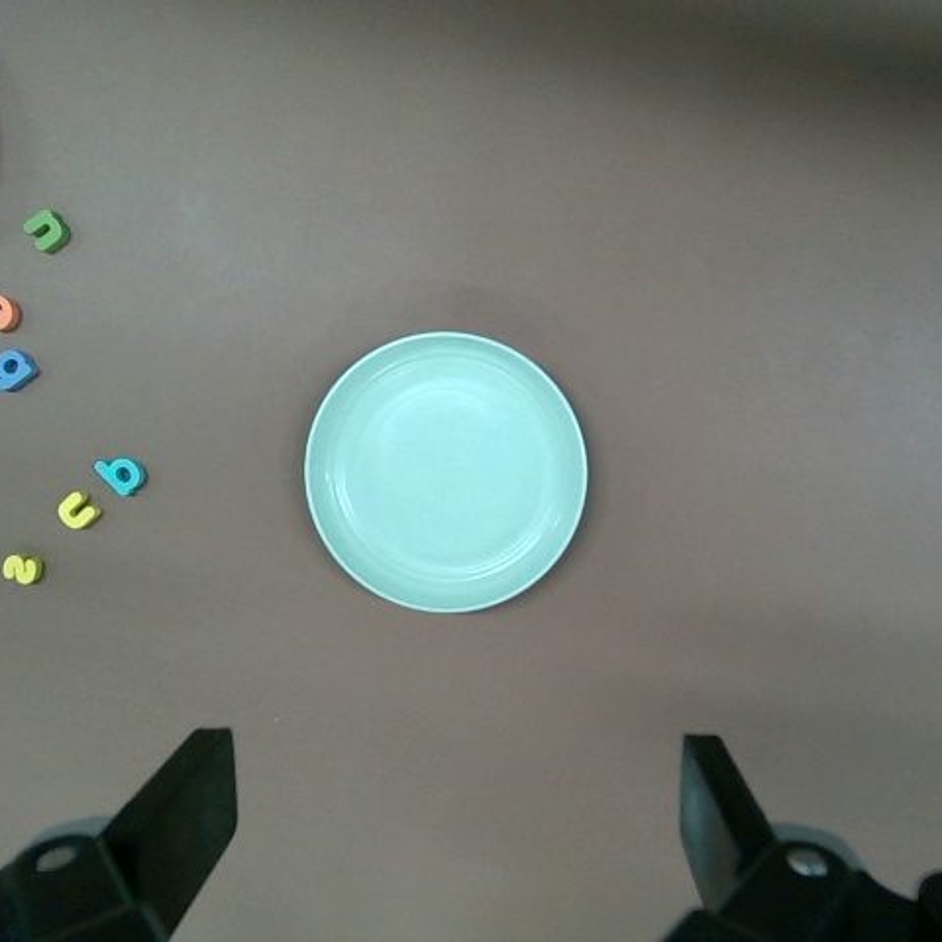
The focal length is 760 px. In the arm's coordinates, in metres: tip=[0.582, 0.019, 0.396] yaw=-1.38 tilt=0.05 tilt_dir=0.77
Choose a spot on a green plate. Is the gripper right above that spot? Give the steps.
Green plate: pixel (446, 466)
Going straight down, the gripper lands at: (511, 518)
Error right in the image ≈ -0.046 m
Error up in the image ≈ 0.040 m
Image right, in the arm's axes = (cos(yaw), sin(yaw)) = (cos(-1.38), sin(-1.38)) = (0.190, -0.982)
Image up, in the arm's axes = (-sin(yaw), cos(yaw)) = (0.982, 0.190)
Move = error right × image right + error up × image up = -0.046 × (0.190, -0.982) + 0.040 × (0.982, 0.190) = (0.031, 0.053) m
Goal = tip + move = (0.582, 0.019) + (0.031, 0.053) = (0.613, 0.072) m
Length of the move = √(0.031² + 0.053²) = 0.061 m
Lined up (within 0.02 m)? 0.061 ≥ 0.02, so no
